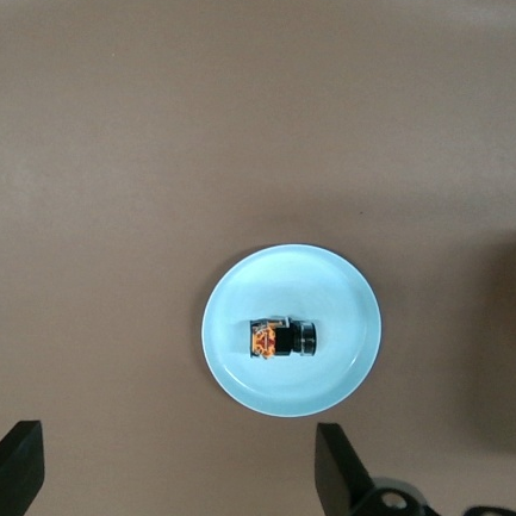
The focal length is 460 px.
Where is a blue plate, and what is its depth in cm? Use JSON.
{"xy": [296, 280], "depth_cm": 48.3}
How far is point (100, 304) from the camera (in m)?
0.49
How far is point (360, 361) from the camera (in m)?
0.49
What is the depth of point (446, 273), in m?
0.49
